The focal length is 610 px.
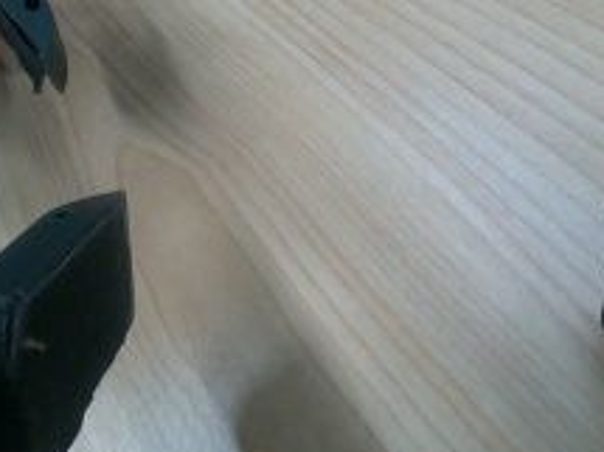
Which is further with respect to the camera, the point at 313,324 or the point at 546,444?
the point at 313,324

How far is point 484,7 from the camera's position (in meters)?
0.16

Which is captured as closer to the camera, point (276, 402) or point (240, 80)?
point (276, 402)

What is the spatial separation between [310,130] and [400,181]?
0.03 m

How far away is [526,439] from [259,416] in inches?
1.85

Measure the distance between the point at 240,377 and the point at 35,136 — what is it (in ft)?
0.33

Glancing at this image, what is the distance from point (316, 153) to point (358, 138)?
11 mm

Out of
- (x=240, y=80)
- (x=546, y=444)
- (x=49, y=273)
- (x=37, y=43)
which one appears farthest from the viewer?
(x=240, y=80)

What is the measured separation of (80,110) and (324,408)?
0.375 ft

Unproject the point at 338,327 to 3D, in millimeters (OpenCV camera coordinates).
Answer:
(7, 20, 121)

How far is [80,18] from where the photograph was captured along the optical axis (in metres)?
0.20

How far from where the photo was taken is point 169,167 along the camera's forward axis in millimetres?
155

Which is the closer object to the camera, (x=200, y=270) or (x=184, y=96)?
(x=200, y=270)

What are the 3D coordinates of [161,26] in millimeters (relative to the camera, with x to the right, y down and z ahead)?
(-44, -62, 187)

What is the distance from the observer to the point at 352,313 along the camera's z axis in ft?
0.40

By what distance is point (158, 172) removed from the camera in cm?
15.5

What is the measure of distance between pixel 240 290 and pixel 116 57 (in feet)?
0.31

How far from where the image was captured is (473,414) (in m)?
0.11

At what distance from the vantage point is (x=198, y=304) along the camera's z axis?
13.2 centimetres

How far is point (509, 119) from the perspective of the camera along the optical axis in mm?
136

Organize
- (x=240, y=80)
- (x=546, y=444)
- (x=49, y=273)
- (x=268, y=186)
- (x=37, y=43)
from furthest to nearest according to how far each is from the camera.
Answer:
(x=240, y=80)
(x=268, y=186)
(x=37, y=43)
(x=546, y=444)
(x=49, y=273)

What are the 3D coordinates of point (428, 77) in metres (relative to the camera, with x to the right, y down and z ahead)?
(0.031, -0.037, 0.149)

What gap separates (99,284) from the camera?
7.5 centimetres
